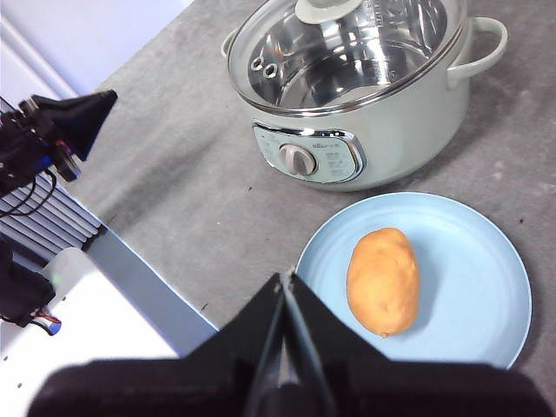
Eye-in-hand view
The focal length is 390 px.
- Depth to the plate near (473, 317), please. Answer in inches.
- 13.1 in.
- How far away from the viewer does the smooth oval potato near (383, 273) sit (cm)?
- 31.9 cm.
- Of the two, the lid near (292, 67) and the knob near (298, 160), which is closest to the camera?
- The knob.
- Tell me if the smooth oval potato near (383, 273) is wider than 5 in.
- No.
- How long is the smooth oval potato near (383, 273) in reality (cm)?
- 9.1 cm.
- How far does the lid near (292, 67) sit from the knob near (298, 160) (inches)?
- 5.9 in.
